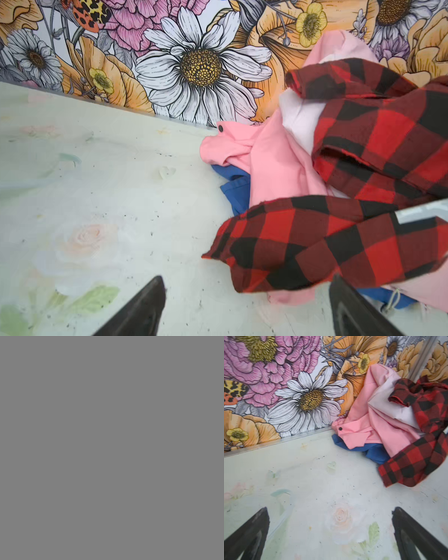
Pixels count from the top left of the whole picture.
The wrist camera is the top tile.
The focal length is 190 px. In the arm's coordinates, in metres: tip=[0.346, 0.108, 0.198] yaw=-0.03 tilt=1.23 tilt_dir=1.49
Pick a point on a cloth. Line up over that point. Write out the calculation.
Cloth: at (236, 189)
Going straight down, the gripper lands at: (221, 334)
Gap right in the picture ≈ 0.007 m
Gap up in the picture ≈ 0.190 m
Picture right, in the arm's axes = (cos(yaw), sin(yaw)) = (cos(-0.03), sin(-0.03)) = (1.000, -0.030)
Picture up, in the arm's axes = (-sin(yaw), cos(yaw)) = (0.030, 1.000)
Move = gap right × picture right + gap up × picture up = 0.007 × (1.000, -0.030) + 0.190 × (0.030, 1.000) = (0.013, 0.190) m
Target = tip + move = (0.346, 0.108) + (0.013, 0.190) = (0.359, 0.298) m
Distance to move = √(0.013² + 0.190²) = 0.190 m
Lined up to begin with (within 0.02 m)? 0.190 ≥ 0.02, so no
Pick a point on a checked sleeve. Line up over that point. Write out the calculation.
Checked sleeve: at (318, 247)
Going straight down, the gripper lands at: (221, 334)
Gap right in the picture ≈ 0.088 m
Gap up in the picture ≈ 0.057 m
Picture right, in the arm's axes = (cos(yaw), sin(yaw)) = (cos(-0.03), sin(-0.03)) = (1.000, -0.030)
Picture up, in the arm's axes = (-sin(yaw), cos(yaw)) = (0.030, 1.000)
Move = gap right × picture right + gap up × picture up = 0.088 × (1.000, -0.030) + 0.057 × (0.030, 1.000) = (0.090, 0.054) m
Target = tip + move = (0.346, 0.108) + (0.090, 0.054) = (0.436, 0.162) m
Distance to move = √(0.090² + 0.054²) = 0.105 m
Lined up to begin with (within 0.02 m)? 0.105 ≥ 0.02, so no
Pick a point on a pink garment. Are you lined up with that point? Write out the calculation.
Pink garment: at (273, 168)
Going straight down, the gripper lands at: (221, 334)
Gap right in the picture ≈ 0.058 m
Gap up in the picture ≈ 0.176 m
Picture right, in the arm's axes = (cos(yaw), sin(yaw)) = (cos(-0.03), sin(-0.03)) = (1.000, -0.030)
Picture up, in the arm's axes = (-sin(yaw), cos(yaw)) = (0.030, 1.000)
Move = gap right × picture right + gap up × picture up = 0.058 × (1.000, -0.030) + 0.176 × (0.030, 1.000) = (0.063, 0.174) m
Target = tip + move = (0.346, 0.108) + (0.063, 0.174) = (0.409, 0.282) m
Distance to move = √(0.063² + 0.174²) = 0.185 m
Lined up (within 0.02 m)? 0.185 ≥ 0.02, so no
